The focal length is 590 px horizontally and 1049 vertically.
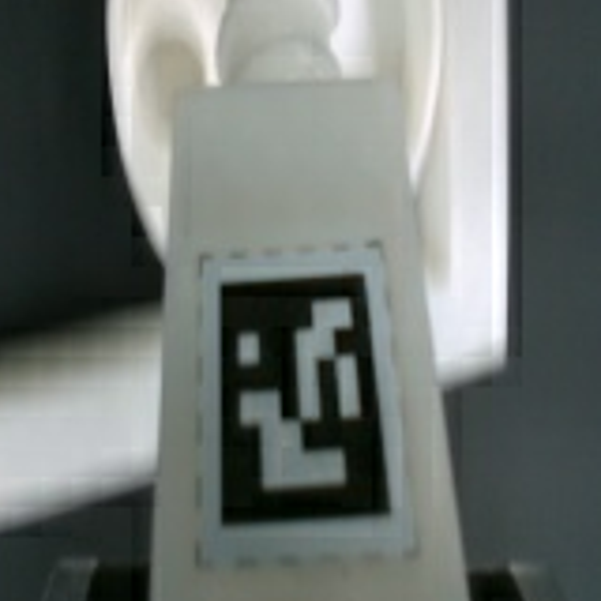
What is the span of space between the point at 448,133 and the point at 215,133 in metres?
0.13

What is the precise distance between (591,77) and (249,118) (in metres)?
0.20

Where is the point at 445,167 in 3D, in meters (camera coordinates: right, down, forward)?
(0.047, -0.024, 0.196)

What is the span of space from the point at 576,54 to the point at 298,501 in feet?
0.67

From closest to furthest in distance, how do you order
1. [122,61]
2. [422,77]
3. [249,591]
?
1. [249,591]
2. [122,61]
3. [422,77]

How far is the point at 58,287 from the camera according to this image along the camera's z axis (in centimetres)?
19.5

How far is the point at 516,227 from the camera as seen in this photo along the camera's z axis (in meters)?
0.24

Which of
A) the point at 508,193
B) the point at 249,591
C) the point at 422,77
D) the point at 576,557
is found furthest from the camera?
the point at 576,557

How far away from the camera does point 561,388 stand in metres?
0.25

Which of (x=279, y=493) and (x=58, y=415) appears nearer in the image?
(x=279, y=493)

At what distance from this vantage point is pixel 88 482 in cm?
17.5

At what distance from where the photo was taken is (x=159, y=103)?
172 mm

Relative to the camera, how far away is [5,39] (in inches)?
7.15

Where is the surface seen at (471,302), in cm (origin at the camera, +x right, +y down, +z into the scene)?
(5.6, 0.0, 20.1)

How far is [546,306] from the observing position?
0.24m

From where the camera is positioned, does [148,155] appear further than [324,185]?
Yes

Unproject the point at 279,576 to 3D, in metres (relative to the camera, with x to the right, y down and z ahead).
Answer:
(-0.002, 0.018, 0.068)

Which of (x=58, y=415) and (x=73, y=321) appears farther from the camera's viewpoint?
(x=73, y=321)

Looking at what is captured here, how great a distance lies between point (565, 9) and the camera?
0.751ft

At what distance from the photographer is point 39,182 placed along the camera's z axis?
0.622 ft

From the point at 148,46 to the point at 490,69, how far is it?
0.11m

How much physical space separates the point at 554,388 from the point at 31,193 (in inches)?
8.05
